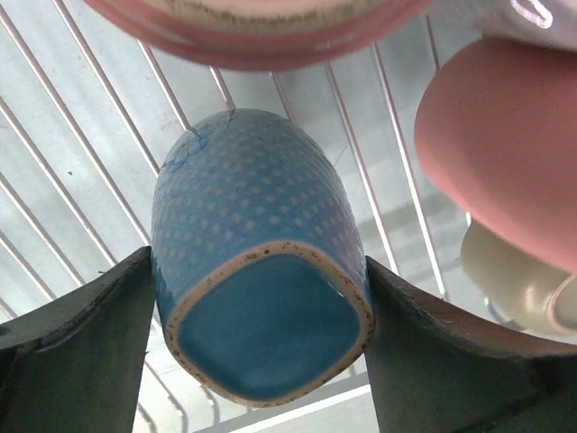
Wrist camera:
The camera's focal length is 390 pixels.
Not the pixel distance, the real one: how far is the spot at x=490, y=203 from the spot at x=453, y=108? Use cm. 4.5 cm
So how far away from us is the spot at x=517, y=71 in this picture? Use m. 0.138 m
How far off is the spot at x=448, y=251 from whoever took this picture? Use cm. 28.0 cm
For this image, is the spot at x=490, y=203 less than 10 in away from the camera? yes
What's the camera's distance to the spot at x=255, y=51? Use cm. 6.3 cm
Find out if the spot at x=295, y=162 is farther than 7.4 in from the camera no
